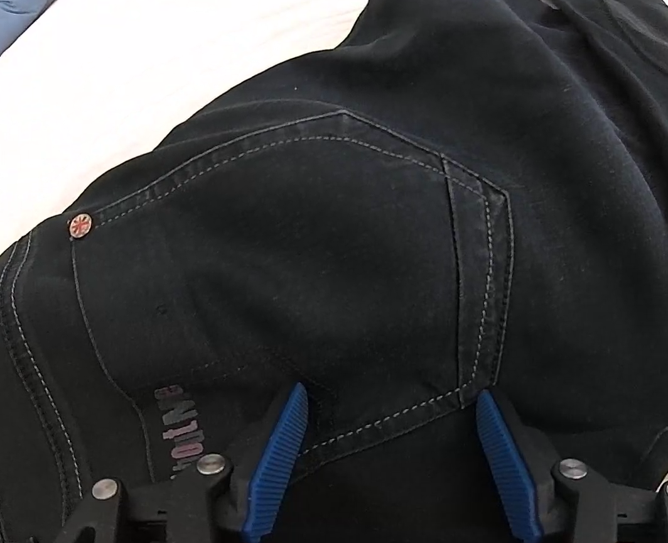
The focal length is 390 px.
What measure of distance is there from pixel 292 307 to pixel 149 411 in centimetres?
6.7

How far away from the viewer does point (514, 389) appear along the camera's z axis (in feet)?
0.36

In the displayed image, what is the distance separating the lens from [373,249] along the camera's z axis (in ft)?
0.39

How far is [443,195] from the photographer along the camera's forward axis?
0.12 metres

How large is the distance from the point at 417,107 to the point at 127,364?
0.14m

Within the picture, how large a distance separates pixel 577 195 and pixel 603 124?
0.125 feet

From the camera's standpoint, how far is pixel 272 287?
0.12 metres

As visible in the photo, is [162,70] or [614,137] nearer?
[614,137]

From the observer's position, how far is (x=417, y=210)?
12.0 centimetres

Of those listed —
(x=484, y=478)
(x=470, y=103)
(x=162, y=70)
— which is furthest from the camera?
(x=162, y=70)

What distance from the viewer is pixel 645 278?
10.9 cm

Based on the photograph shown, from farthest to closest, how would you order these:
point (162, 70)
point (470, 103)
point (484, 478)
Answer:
point (162, 70) > point (470, 103) > point (484, 478)

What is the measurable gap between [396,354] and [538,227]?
0.217 ft

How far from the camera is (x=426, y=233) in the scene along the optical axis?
0.387 feet

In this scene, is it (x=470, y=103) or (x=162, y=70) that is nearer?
(x=470, y=103)

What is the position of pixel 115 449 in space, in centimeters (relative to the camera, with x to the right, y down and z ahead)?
(-8.5, 6.4, 11.8)

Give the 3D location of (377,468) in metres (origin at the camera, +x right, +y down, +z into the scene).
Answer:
(0.012, 0.061, 0.109)

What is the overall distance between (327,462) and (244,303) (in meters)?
0.06

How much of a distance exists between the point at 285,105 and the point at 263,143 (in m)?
0.02

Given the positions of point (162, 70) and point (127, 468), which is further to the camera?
point (162, 70)

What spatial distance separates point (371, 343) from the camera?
116 mm

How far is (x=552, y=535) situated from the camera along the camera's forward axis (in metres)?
0.05

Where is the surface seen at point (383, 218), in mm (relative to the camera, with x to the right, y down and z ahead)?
(15, -17, 119)
